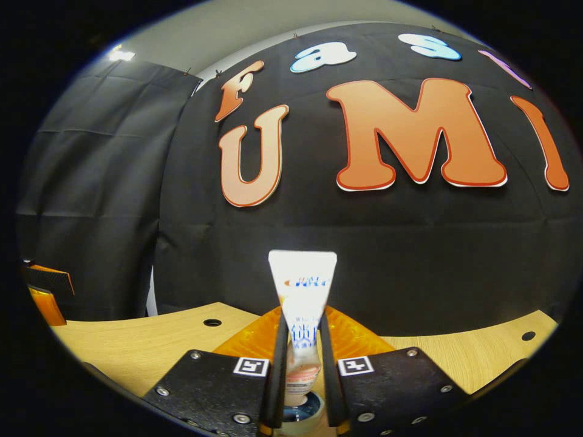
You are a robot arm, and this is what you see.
Looking through the camera, the white plastic toothpaste tube located at (302, 303) is about 4 inches away.
From where the picture was taken, the surface at (195, 154) is about 27 inches away.
Checking the surface at (388, 133) against the surface at (198, 99), the one with less depth is the surface at (388, 133).
The distance from the camera to the surface at (168, 278) is 26 inches.
The surface at (376, 132) lies at roughly 13 inches from the camera.
The camera sees the surface at (222, 184) at a depth of 24 inches.
Looking through the camera, the surface at (224, 158) is about 24 inches away.
